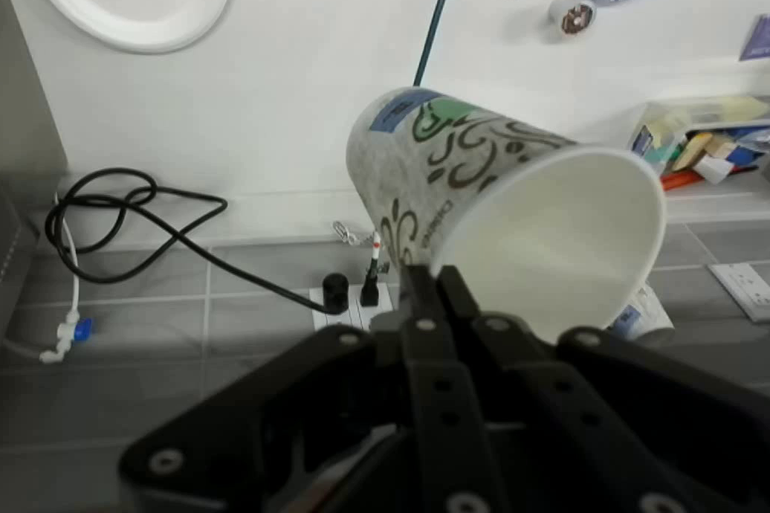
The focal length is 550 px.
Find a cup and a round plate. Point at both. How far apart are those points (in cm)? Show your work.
Cup: pixel (467, 194), depth ≈ 16.0 cm
Round plate: pixel (147, 15), depth ≈ 68.5 cm
Offset across the image ≈ 38.4 cm
Depth offset = 68.5 − 16.0 = 52.5 cm
Distance = √(offset across the image² + depth offset²) = √(38.4² + 52.5²) = 65.0 cm
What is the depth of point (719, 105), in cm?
87.9
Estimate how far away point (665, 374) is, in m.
0.107
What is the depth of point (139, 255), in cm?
79.6
